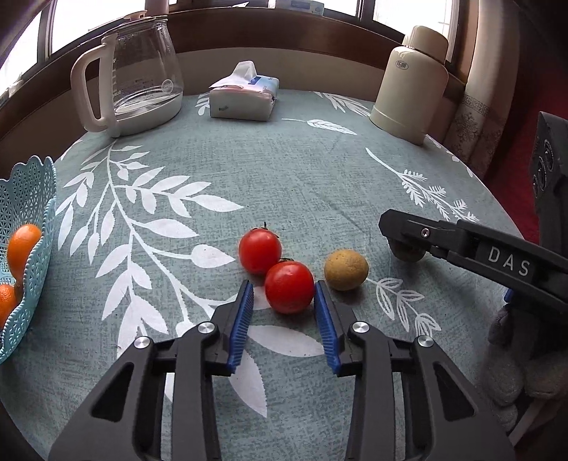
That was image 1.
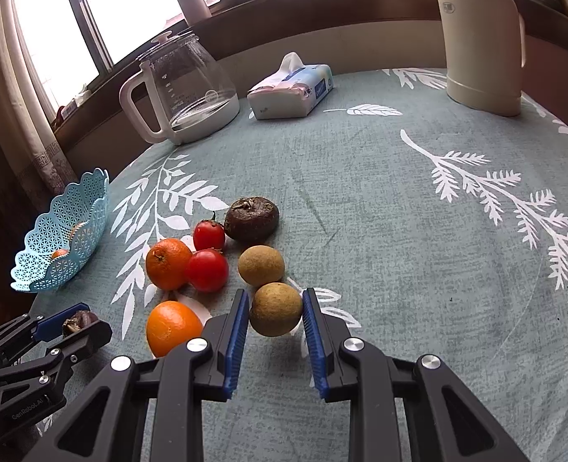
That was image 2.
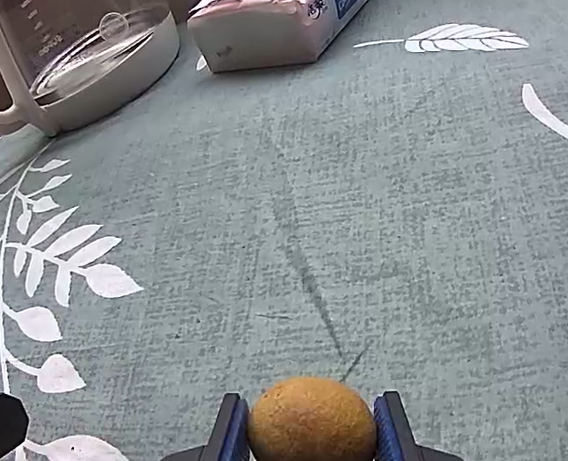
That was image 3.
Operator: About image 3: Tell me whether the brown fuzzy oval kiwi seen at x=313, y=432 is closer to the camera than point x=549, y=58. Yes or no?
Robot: Yes
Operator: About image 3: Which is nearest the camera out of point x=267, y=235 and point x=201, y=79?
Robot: Point x=267, y=235
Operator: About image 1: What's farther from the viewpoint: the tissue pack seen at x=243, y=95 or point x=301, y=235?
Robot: The tissue pack seen at x=243, y=95
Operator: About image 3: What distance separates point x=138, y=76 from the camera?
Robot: ~0.421 meters
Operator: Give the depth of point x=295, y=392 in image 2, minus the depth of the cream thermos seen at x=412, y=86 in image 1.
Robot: -0.155 meters
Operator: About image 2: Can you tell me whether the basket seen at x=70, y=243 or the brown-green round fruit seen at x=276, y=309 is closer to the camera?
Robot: The brown-green round fruit
